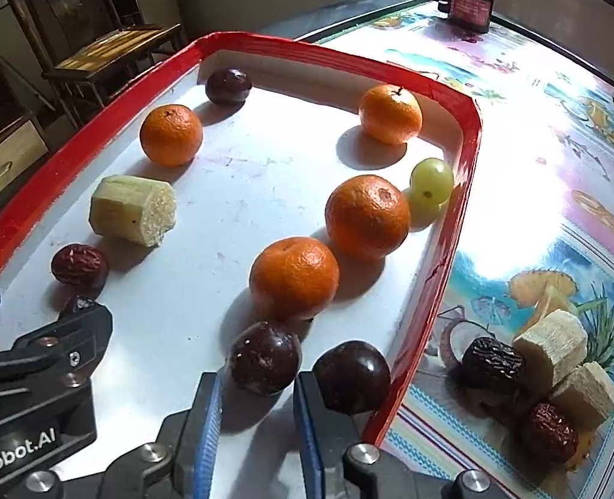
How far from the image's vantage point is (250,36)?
0.243 m

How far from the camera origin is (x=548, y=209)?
194mm

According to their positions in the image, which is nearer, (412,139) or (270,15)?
(412,139)

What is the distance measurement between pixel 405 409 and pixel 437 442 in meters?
0.019

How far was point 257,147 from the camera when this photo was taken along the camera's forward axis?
0.685 feet

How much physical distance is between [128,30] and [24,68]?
0.636 meters

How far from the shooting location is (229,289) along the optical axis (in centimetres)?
15.6

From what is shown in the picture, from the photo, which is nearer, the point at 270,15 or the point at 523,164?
the point at 523,164

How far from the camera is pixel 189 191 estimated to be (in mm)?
190

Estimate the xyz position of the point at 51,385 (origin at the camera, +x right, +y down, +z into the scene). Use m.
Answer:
(-0.062, 0.033, 0.070)

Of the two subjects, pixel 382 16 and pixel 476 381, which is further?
pixel 382 16

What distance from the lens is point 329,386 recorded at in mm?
111

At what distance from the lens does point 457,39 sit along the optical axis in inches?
13.65

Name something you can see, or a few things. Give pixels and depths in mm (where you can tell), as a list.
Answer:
- green grape (433, 183): 175 mm
- small dark bottle (468, 4)

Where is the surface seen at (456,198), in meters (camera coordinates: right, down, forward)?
(0.073, -0.026, 0.168)

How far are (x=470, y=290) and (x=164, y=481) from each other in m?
0.150

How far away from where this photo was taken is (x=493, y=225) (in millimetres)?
185

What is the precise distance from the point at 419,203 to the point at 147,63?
1311mm
